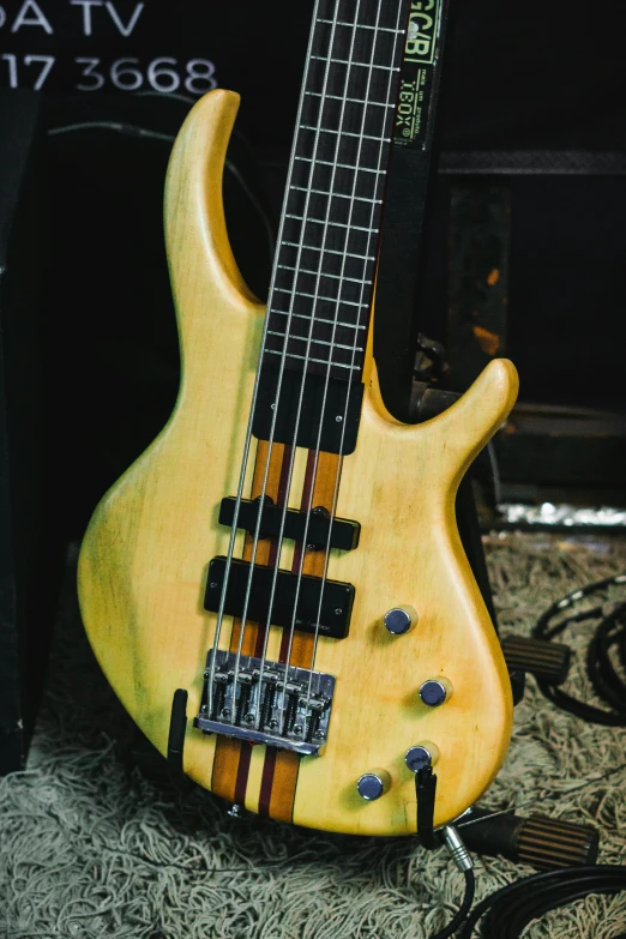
> In this image, is the natural wood guitar body narrower than 0.66 m? (yes/no)
yes
> Is the fret wire at (313, 360) or the black pickup at (281, 597) the larger object?
the black pickup
> What's your best estimate of how long the chrome bridge is (m)?
0.091 m
> how long is the thing, the natural wood guitar body
Measure in m.
0.505 m
